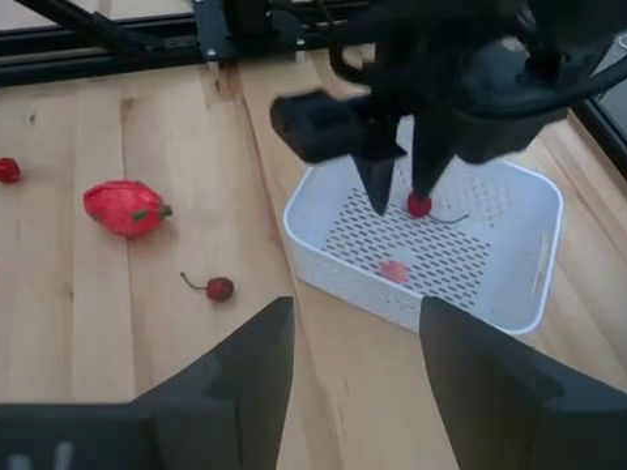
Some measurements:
Suppose an object were set at the exact midpoint of the red cherry at (x=414, y=210) and the red fruit at (x=127, y=208). Would it show up right of the red cherry at (x=414, y=210) in the image? No.
In the picture, if the red cherry at (x=414, y=210) slid a little to the right, would the sideways gap between the red cherry at (x=414, y=210) and the red fruit at (x=127, y=208) widen? Yes.
